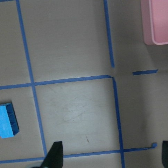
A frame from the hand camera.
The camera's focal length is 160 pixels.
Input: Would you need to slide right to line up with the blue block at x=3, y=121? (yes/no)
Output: No
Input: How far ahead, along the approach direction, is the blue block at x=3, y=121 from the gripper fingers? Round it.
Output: Approx. 29 centimeters
